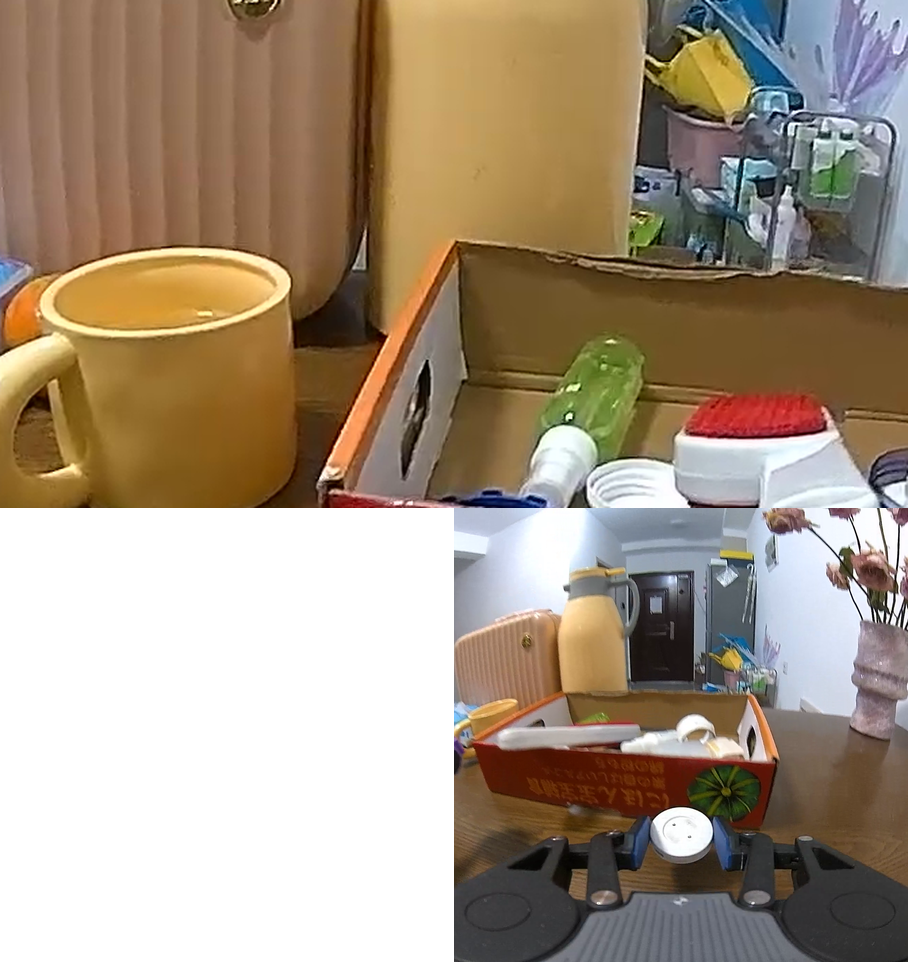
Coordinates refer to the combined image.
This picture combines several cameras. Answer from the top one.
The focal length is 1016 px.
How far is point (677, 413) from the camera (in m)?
0.458
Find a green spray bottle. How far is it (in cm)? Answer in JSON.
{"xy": [595, 398], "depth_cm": 40.4}
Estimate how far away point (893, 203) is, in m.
2.035
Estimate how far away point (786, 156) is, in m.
2.018
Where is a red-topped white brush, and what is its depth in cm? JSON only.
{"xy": [756, 438], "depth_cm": 30.5}
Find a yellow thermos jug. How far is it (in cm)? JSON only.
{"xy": [513, 27], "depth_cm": 44.5}
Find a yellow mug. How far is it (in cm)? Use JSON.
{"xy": [168, 405], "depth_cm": 32.2}
